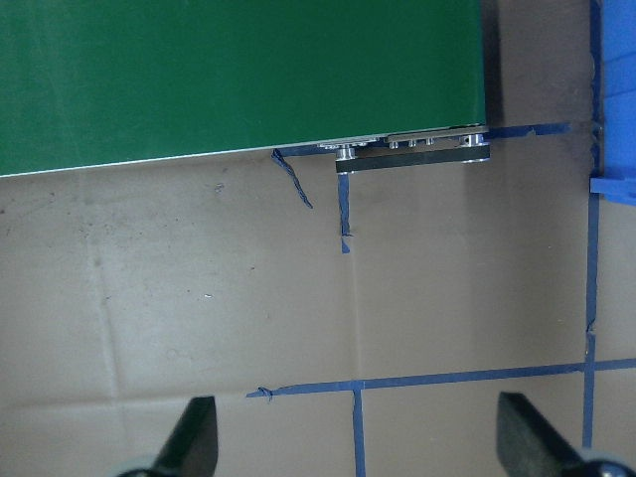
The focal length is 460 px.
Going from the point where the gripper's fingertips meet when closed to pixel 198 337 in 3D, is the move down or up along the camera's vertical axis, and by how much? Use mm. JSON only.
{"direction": "down", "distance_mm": 42}

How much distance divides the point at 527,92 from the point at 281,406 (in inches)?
15.31

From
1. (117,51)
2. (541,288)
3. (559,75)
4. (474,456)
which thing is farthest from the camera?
(474,456)

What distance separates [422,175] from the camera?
0.44 m

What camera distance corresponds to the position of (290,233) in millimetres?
448

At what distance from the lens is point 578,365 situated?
0.47 meters

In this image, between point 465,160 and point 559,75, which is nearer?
point 465,160

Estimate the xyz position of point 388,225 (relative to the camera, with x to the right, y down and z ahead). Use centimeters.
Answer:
(6.6, -1.3, 44.7)

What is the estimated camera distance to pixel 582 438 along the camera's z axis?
484mm

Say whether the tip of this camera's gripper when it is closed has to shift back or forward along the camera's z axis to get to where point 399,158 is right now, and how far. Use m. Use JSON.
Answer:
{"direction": "forward", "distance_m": 0.216}

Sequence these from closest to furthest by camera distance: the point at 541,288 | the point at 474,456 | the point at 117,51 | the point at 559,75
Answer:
the point at 117,51, the point at 559,75, the point at 541,288, the point at 474,456

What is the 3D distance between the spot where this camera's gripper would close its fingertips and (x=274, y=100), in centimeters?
26.2

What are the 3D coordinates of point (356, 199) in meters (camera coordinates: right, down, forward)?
(0.035, -0.038, 0.443)

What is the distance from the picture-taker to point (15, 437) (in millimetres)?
485

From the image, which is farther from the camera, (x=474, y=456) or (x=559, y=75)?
(x=474, y=456)

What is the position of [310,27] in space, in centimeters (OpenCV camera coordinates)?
(-0.7, -16.0, 35.1)

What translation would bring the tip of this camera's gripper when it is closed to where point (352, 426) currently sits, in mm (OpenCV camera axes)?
(22, 139, 322)

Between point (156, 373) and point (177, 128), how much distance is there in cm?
25.6

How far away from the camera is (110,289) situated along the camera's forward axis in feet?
1.50

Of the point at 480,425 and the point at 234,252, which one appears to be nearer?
the point at 234,252

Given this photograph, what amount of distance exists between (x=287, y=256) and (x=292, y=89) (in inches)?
6.44

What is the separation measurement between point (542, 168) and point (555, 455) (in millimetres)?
381

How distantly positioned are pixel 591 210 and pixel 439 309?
17.4cm

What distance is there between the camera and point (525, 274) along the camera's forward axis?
0.46 meters

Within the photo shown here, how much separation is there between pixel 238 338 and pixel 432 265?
0.21 meters

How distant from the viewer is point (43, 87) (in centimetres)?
35.7

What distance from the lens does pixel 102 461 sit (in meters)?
0.49
